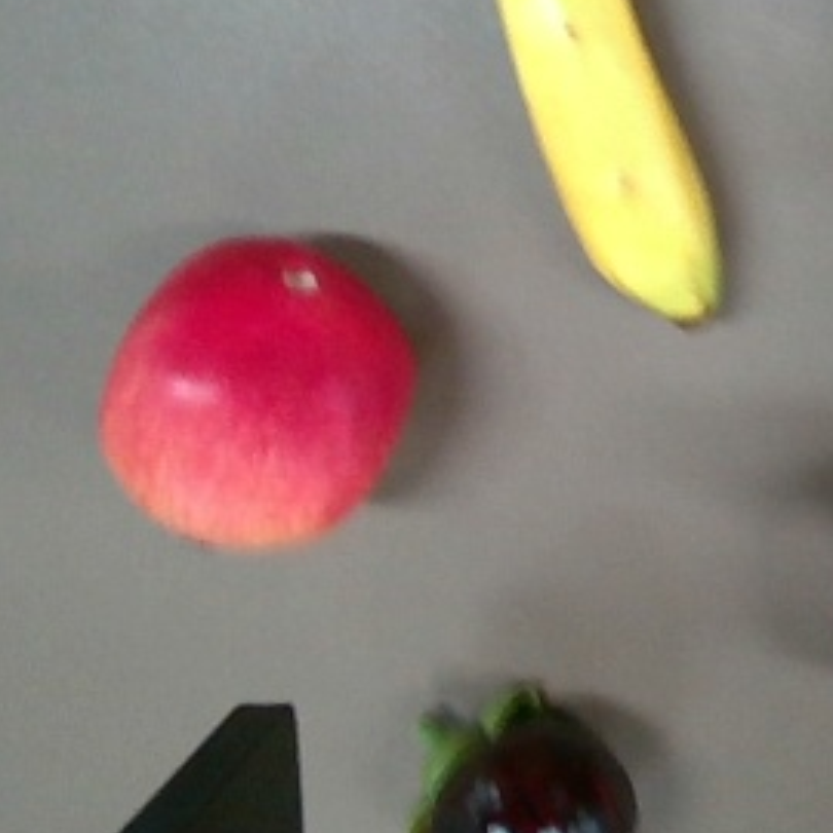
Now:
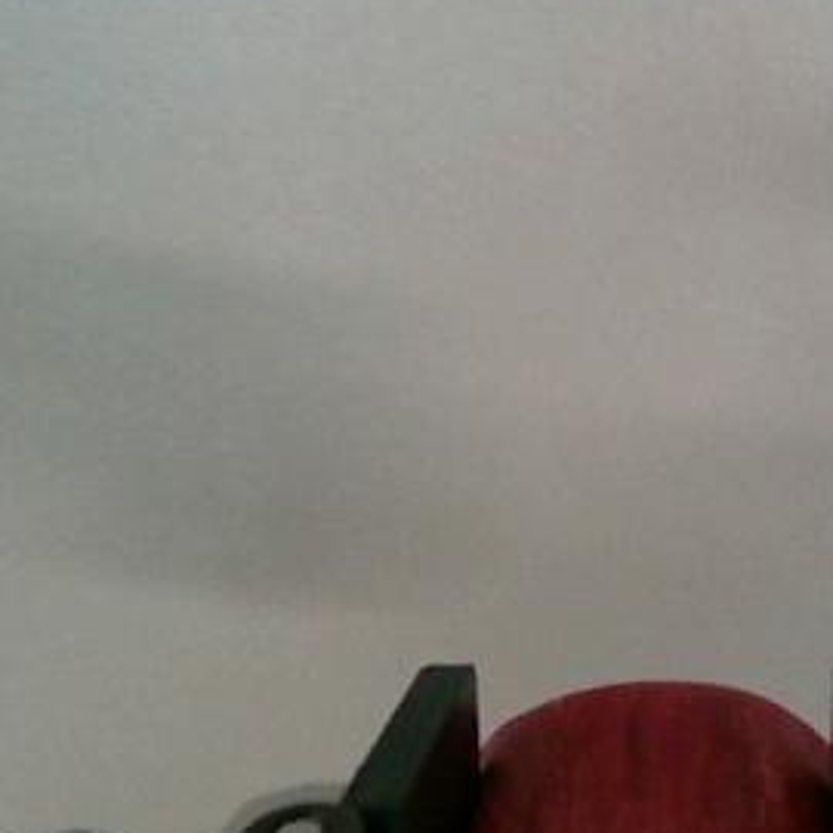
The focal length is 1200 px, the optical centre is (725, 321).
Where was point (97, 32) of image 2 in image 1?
out of view
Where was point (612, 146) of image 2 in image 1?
out of view
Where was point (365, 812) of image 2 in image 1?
on the gripper
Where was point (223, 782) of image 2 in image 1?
out of view
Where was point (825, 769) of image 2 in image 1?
on the gripper
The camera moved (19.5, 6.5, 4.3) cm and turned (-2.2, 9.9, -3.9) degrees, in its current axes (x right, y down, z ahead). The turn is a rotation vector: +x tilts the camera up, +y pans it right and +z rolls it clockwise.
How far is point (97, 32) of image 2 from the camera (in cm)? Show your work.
Match in image 1: out of view, so can't triangulate
Depth ≈ 29.3 cm
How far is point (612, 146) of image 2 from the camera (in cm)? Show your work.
Match in image 1: out of view, so can't triangulate
Depth ≈ 30.6 cm
